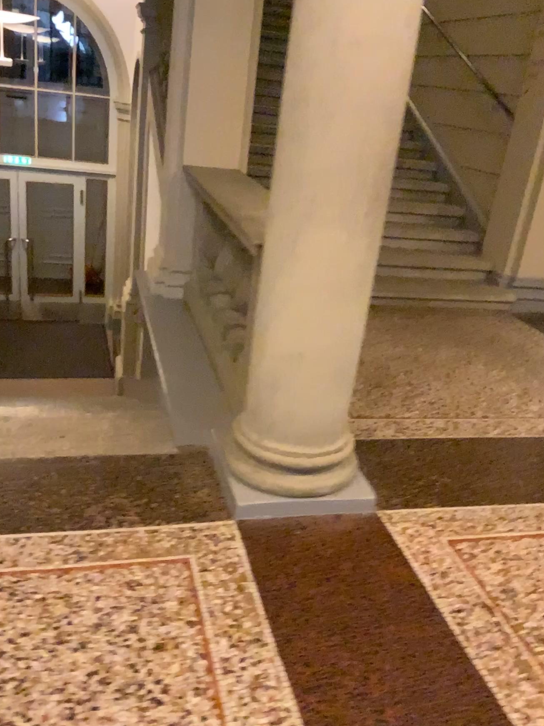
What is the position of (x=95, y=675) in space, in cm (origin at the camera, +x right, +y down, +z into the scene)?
(-44, 77, 166)

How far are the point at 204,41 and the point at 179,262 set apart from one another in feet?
4.59

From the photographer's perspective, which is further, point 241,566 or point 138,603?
point 241,566

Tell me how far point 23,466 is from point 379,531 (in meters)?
1.31

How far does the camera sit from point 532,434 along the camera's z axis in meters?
3.22

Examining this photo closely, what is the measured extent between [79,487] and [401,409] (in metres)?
1.61

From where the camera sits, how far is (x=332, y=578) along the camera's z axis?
2.09 meters

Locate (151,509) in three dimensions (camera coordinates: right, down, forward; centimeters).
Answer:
(-41, 50, 230)

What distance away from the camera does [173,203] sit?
15.1ft

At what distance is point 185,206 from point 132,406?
72.2 inches

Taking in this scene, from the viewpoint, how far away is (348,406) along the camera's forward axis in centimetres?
312

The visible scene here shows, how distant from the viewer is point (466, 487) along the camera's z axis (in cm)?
268

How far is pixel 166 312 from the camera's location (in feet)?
13.8

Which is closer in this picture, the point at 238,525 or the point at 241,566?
the point at 241,566

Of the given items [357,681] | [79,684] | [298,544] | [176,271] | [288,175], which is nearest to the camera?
[79,684]

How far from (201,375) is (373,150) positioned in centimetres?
166

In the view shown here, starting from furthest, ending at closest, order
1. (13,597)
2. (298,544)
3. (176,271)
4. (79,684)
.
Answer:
(176,271) → (298,544) → (13,597) → (79,684)

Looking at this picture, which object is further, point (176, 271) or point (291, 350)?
point (176, 271)

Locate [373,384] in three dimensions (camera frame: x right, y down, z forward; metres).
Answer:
(0.53, 0.11, 3.51)

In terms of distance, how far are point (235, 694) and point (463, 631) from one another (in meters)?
0.71

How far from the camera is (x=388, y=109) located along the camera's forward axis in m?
1.96

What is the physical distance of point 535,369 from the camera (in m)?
4.06

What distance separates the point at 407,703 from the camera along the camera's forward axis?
170 cm
